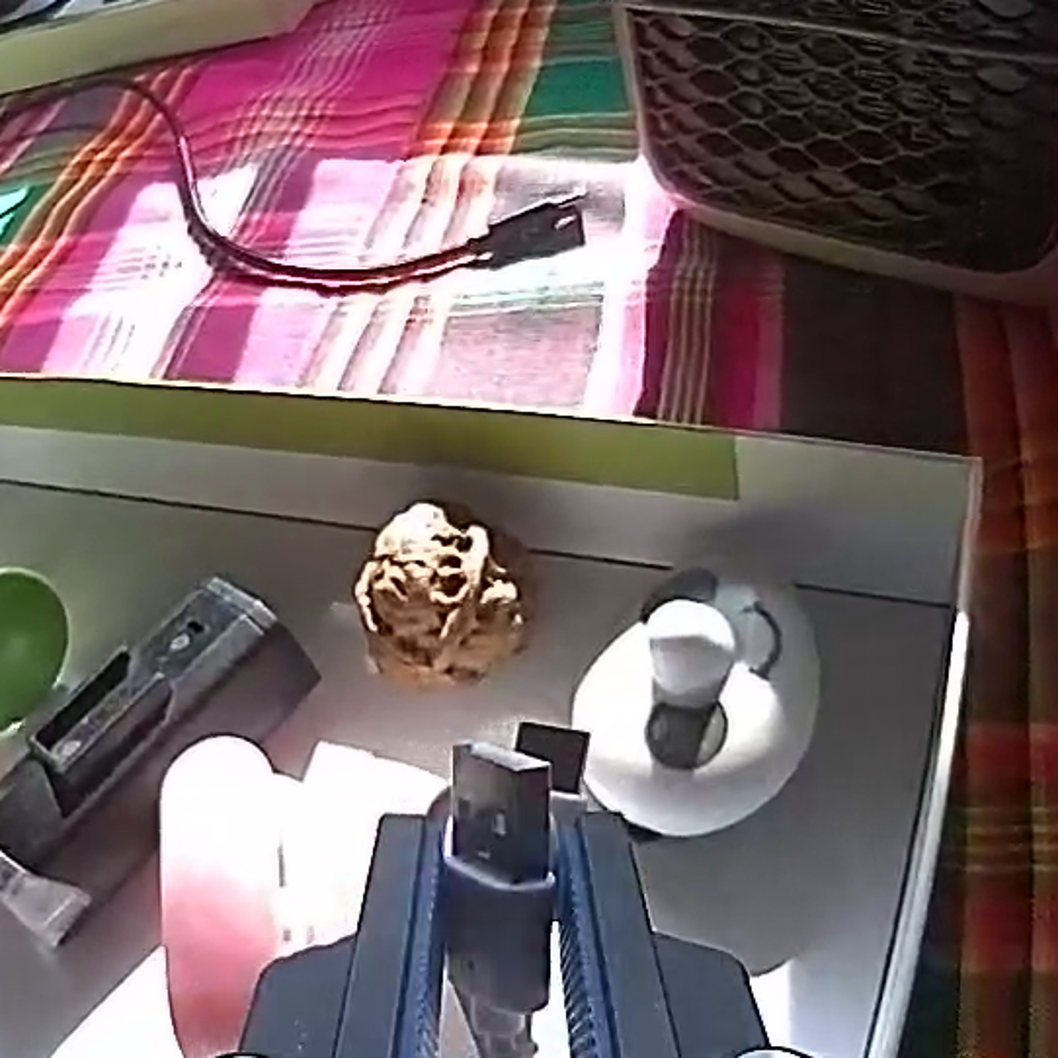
How far should the jaws open to grab the walnut located at column 446, row 600?
Options: 6.4 cm | 2.7 cm | 4.1 cm
=> 2.7 cm
Which is closest to the camera between the white shallow box located at column 129, row 494 and the walnut located at column 446, row 600?
Options: the white shallow box | the walnut
=> the walnut
